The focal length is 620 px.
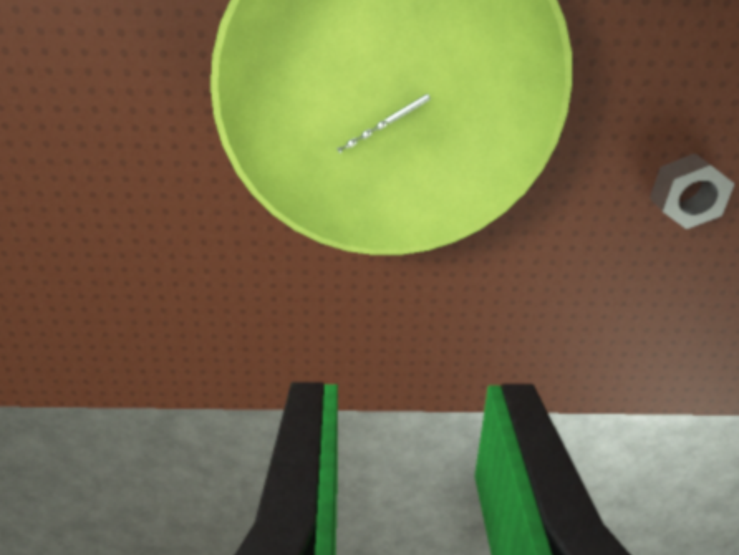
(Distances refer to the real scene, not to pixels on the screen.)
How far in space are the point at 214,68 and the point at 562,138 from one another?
0.594 feet

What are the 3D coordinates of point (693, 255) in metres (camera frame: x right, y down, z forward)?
(0.189, -0.013, 0.369)

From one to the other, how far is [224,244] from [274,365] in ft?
0.304

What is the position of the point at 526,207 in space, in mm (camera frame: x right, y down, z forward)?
(87, -39, 349)

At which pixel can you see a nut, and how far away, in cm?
(700, 202), 34.1 cm

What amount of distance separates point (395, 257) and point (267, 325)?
3.61 inches

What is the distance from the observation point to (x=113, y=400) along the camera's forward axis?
418mm

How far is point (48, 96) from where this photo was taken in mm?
307

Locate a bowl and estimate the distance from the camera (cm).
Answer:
(376, 50), 29.6 cm

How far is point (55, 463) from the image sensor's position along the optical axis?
58.49 inches

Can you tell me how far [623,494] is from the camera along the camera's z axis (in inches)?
62.57

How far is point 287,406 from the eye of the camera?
81mm

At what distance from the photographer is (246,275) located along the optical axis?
1.208 feet

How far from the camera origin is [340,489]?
5.108 ft

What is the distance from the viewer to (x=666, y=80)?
0.312m
